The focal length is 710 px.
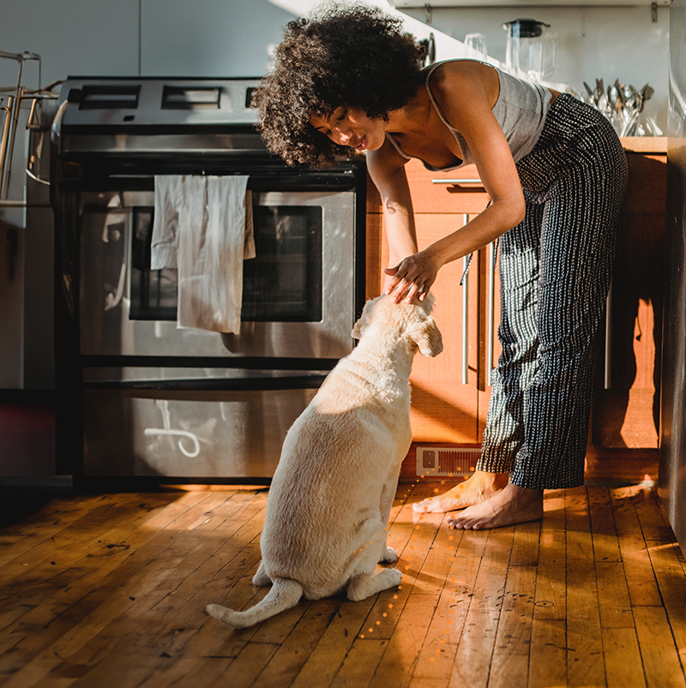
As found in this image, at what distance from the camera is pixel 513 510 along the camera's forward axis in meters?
2.01

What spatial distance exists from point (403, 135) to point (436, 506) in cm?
109

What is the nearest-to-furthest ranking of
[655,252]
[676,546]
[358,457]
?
[358,457] < [676,546] < [655,252]

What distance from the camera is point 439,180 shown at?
2346 mm

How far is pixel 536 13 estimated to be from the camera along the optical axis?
9.78 ft

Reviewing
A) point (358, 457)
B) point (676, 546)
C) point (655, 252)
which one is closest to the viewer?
point (358, 457)

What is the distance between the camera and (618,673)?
1186mm

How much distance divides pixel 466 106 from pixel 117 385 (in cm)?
150

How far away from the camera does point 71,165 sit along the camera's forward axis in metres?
2.38

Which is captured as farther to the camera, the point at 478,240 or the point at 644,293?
the point at 644,293

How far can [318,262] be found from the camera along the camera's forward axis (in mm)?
2383

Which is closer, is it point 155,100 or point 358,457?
point 358,457

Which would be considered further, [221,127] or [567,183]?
[221,127]

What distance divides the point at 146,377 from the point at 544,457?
1.32m

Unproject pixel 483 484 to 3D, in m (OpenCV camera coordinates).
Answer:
(0.43, 0.44, 2.20)

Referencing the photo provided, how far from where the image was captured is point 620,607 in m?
1.45

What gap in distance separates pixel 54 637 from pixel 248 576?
45 centimetres

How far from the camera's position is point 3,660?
4.06 ft

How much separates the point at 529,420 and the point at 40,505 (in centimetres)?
154

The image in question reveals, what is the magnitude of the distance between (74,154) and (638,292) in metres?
1.94

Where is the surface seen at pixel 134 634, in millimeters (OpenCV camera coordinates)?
(-394, 549, 1339)

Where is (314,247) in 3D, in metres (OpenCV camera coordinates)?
(-0.10, -0.33, 2.38)

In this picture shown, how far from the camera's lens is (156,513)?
2174 mm
